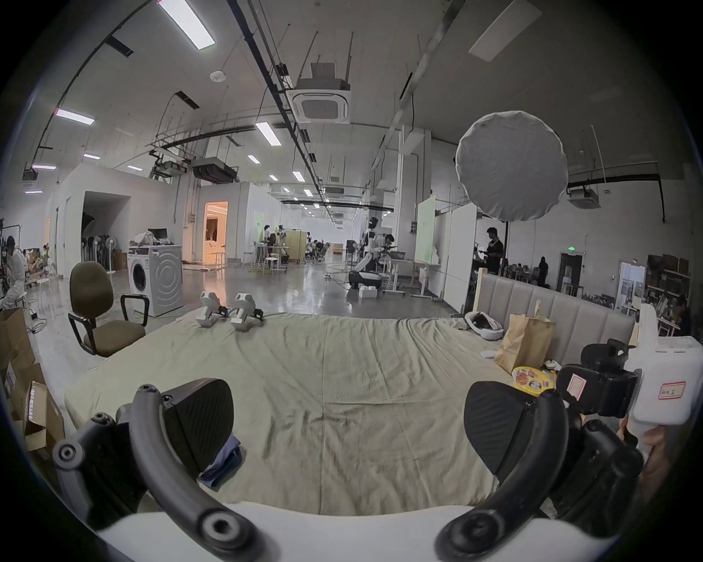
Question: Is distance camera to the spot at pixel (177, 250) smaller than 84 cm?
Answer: Nope

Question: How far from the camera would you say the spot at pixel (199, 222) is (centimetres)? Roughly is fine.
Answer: 605 cm

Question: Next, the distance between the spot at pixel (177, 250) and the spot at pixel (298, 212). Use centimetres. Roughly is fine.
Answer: 570 cm

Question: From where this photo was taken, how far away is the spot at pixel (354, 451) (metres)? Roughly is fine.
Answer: 0.37 m

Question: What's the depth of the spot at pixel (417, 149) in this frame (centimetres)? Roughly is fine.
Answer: 575 cm

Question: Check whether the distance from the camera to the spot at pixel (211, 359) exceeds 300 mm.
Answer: Yep

